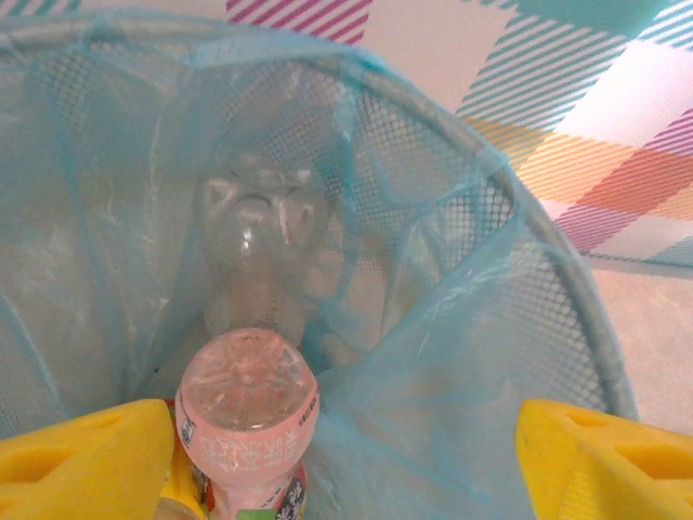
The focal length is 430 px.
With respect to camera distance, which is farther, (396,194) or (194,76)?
(396,194)

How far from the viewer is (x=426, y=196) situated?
7.05 inches

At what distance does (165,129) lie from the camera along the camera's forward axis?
0.572ft

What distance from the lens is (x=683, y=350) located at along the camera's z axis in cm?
48.6

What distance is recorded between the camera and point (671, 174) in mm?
400

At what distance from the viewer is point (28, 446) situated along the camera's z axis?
7.0cm

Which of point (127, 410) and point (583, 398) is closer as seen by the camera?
point (127, 410)

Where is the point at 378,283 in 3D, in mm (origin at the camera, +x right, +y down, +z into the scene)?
(20, 11, 222)

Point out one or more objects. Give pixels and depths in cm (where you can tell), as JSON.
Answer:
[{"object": "clear bottle", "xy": [261, 217]}, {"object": "pink-labelled bottle", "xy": [247, 424]}, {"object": "blue liner", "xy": [455, 359], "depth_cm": 18.5}]

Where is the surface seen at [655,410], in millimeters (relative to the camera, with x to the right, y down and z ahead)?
(334, 157, 445)

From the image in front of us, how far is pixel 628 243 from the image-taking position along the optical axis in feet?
1.684

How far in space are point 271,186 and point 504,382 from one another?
128 millimetres

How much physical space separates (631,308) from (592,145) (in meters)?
0.239

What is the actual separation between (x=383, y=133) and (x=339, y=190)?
1.44 inches

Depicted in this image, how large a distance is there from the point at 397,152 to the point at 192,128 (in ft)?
0.283

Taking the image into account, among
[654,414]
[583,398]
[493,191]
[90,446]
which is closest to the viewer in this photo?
[90,446]

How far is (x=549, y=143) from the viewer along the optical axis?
0.364 meters

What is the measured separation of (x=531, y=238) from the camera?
5.96 inches
